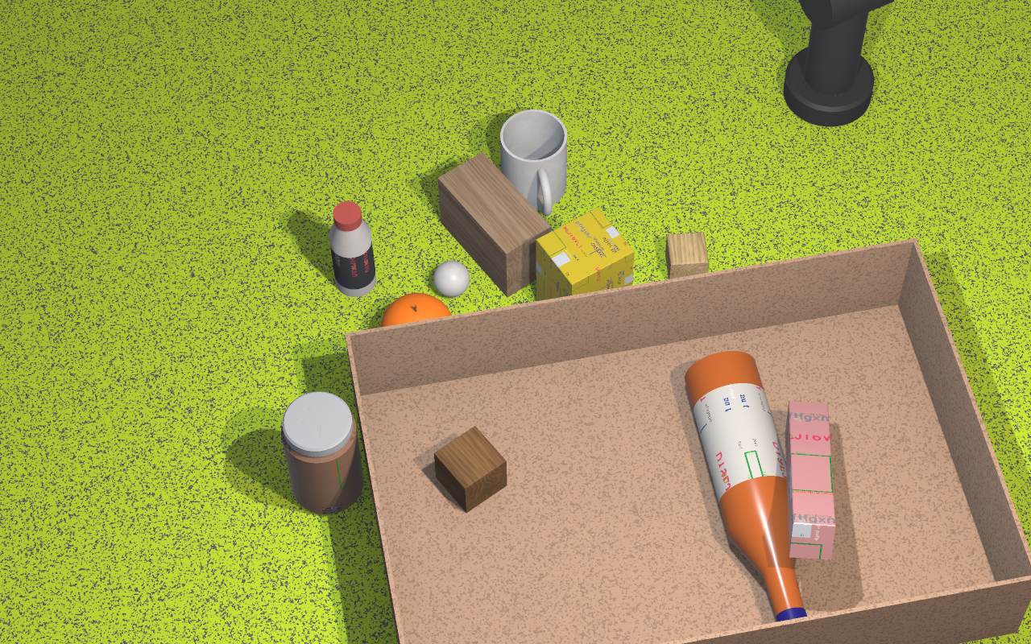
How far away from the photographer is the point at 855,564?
2.147 m

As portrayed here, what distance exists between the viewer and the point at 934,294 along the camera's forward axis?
2185mm

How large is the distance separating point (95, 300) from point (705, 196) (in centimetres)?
68.7

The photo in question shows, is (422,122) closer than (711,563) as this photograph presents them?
No

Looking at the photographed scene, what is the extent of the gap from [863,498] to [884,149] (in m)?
0.458

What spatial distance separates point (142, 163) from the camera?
2440 mm

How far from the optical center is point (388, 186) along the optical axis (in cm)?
241.9

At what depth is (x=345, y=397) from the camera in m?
2.266

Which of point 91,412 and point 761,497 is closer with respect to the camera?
point 761,497

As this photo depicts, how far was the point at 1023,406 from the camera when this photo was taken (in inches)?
88.56

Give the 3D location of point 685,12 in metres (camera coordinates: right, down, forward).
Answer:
(0.203, -0.370, 2.556)

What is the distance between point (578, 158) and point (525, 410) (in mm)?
343

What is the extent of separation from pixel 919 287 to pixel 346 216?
0.602m

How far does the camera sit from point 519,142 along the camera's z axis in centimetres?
240.3

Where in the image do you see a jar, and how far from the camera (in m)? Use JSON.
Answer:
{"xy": [322, 452], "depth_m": 2.084}

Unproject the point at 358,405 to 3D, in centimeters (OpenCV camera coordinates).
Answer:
(-15.5, 8.3, 212.0)

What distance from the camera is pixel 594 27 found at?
100.19 inches

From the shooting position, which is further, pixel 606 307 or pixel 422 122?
pixel 422 122
